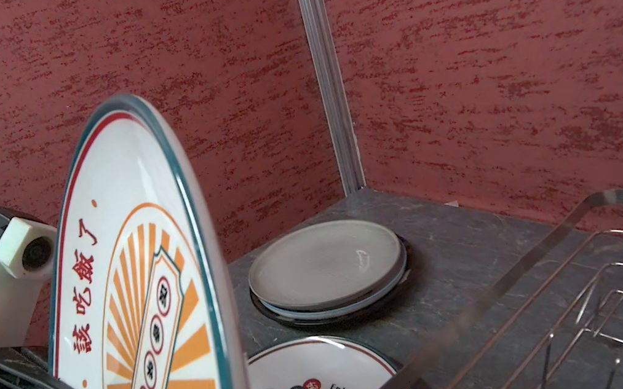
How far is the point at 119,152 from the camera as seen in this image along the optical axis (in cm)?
15.5

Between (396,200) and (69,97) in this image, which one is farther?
(396,200)

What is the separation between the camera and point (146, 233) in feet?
0.481

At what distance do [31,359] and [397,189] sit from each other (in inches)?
28.43

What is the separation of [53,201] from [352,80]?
0.578 metres

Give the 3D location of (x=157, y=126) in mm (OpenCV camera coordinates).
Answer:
(-39, -16, 98)

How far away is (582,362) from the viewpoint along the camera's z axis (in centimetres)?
40.4

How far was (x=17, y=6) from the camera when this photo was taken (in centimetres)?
53.1

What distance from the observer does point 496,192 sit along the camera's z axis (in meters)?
0.687

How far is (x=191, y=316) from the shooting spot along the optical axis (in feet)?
0.390

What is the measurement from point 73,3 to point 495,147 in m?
0.661

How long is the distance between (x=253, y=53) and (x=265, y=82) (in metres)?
0.055

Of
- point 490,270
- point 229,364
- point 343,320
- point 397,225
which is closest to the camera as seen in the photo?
point 229,364

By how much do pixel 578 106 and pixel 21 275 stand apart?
1.960 ft

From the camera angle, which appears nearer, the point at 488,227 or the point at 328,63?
the point at 488,227

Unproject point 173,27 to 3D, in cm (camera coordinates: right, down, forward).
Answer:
(-23.5, -26.6, 66.9)

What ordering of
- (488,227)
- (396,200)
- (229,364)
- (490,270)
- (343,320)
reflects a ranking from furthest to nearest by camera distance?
(396,200) > (488,227) > (490,270) > (343,320) > (229,364)

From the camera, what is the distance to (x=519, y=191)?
2.159 ft

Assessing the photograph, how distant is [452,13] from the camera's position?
0.616 meters

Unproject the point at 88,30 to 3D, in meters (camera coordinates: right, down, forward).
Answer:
(-0.347, -0.240, 0.591)

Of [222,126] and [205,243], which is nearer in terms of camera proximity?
[205,243]

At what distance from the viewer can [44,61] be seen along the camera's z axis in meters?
0.560

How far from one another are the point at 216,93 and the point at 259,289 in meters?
0.358
